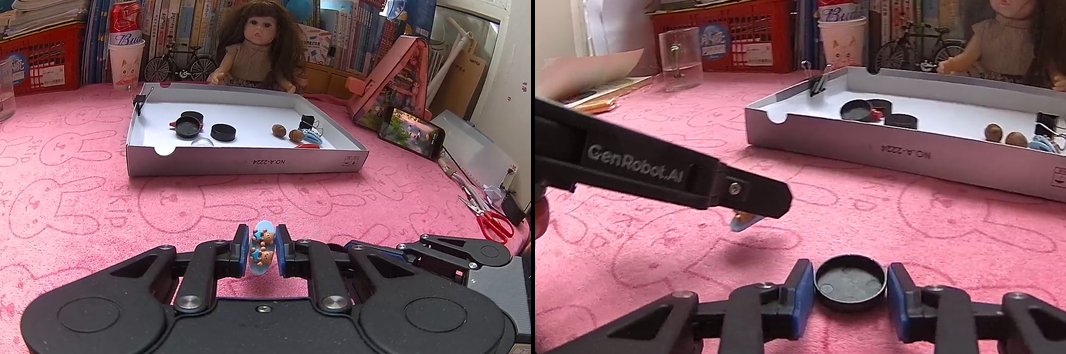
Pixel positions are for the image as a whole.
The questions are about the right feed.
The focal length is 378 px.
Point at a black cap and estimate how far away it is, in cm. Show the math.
Location: (850, 284)
Opposite edges: (850, 254), (850, 312)
Span in the image = 312 - 254 = 58 px
Physical span ≈ 2.6 cm
Distance = focal length * physical span / span in the image = 378 * 2.6 / 58 = 16.9 cm
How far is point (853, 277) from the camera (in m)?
0.159
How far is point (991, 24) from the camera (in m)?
0.474
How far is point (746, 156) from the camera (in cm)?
31.6
